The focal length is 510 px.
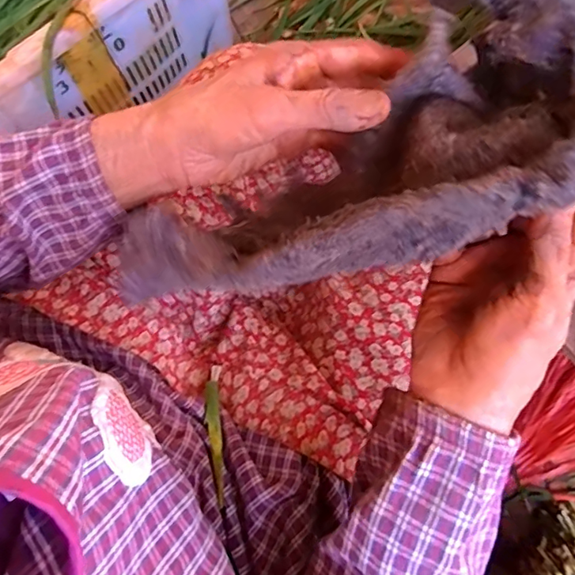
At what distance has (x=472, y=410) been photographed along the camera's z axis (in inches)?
8.98

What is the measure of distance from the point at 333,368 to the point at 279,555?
128 mm

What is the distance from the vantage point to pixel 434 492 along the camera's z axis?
0.771 feet

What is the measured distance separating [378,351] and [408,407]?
0.133 m

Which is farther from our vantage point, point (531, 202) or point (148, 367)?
point (148, 367)

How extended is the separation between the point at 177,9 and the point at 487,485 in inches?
24.38

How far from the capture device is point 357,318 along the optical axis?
389 millimetres

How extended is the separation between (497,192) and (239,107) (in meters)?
0.127

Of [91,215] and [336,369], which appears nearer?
[91,215]

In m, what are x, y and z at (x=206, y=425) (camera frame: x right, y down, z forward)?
(-0.059, 0.100, 0.384)

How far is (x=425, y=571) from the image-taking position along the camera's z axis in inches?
9.45

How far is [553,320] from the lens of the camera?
0.212 meters

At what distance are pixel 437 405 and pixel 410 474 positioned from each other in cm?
3.4

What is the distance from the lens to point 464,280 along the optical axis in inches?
10.30

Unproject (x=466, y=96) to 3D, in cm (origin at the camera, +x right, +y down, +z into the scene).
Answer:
(9.0, -9.6, 24.5)

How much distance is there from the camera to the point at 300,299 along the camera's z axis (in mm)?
463

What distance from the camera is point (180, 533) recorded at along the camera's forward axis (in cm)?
25.5

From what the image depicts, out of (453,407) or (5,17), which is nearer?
(453,407)

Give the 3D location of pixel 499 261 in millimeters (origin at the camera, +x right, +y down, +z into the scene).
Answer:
(108, -14, 255)

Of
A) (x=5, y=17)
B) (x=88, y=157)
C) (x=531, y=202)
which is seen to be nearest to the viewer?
(x=531, y=202)

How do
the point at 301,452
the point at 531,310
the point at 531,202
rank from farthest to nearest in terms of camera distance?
the point at 301,452, the point at 531,310, the point at 531,202

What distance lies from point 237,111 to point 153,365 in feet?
0.716

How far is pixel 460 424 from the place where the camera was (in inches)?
9.05
